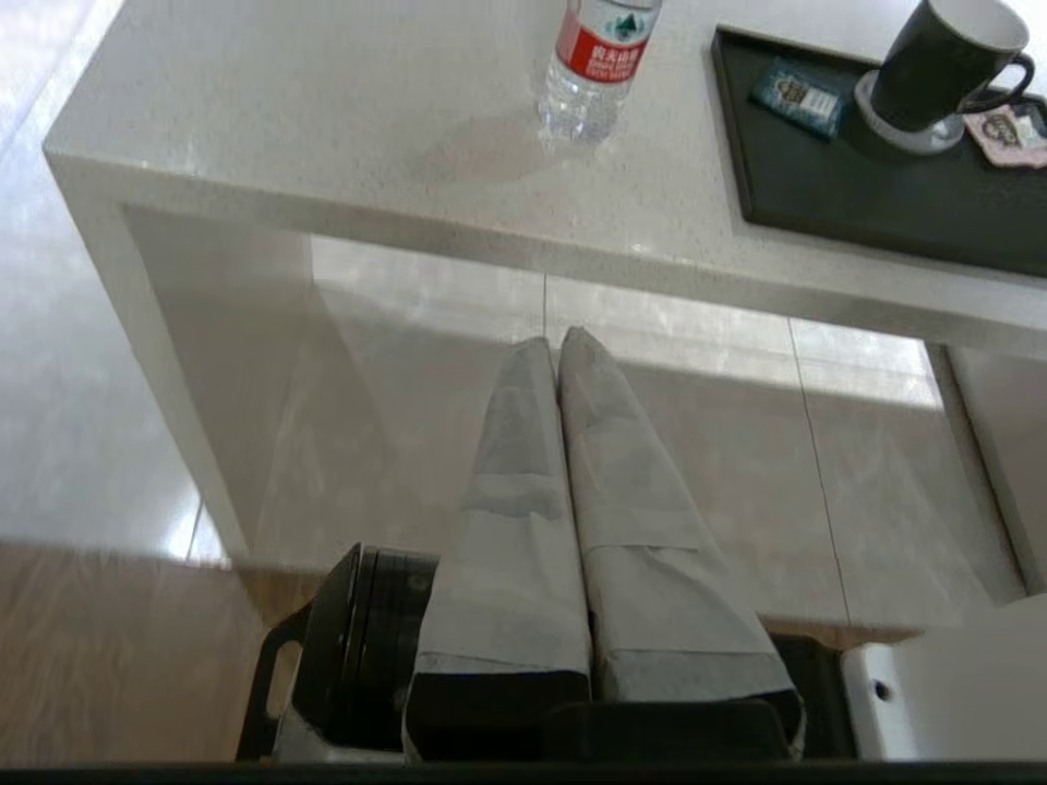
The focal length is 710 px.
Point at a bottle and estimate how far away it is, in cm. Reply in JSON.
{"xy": [606, 63], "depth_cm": 51.0}
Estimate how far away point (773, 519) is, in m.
1.502
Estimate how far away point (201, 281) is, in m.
0.728
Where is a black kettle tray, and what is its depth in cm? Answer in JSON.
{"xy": [951, 208], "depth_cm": 63.2}
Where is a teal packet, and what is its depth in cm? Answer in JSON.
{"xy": [796, 96], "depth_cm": 66.1}
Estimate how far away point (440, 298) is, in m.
1.634
